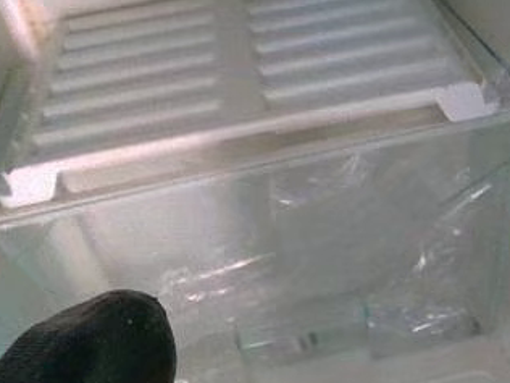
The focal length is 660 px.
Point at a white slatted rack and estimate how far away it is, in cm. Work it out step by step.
Location: (154, 79)
Endpoints: (22, 116), (447, 34)
Apparent size = √((447 − 22)² + (116 − 34)²) = 433 px
True size ≈ 28.8 cm
Depth = focal length × true size ÷ apparent size = 660 × 28.8 ÷ 433 = 43.9 cm
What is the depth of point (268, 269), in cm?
48.7
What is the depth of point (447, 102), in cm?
40.3
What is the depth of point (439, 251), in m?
0.500
